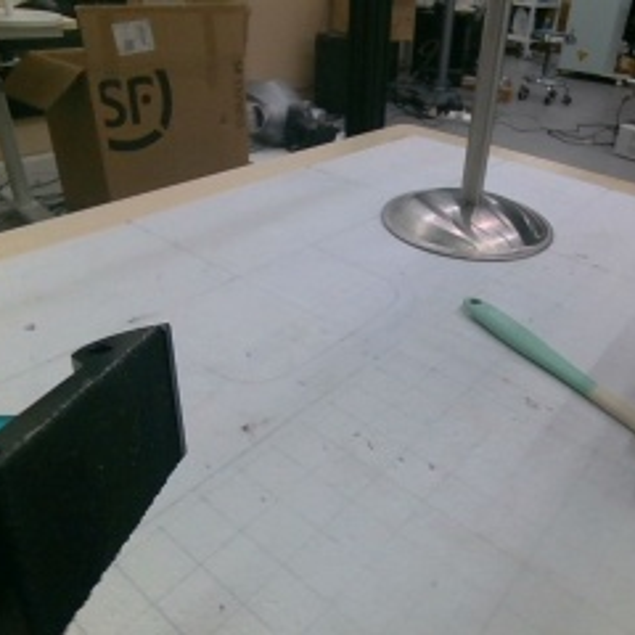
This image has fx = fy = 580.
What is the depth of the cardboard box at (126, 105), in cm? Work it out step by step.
Actual size: about 59.4 cm
Opposite edges: (36, 108), (245, 103)
Size in pixels = sqrt((245 - 36)^2 + (108 - 103)^2) = 209 px
Depth = focal length * actual size / size in pixels = 580 * 59.4 / 209 = 164.8 cm
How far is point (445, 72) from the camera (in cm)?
341.8
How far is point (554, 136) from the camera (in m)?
3.359
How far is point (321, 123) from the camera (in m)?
2.497
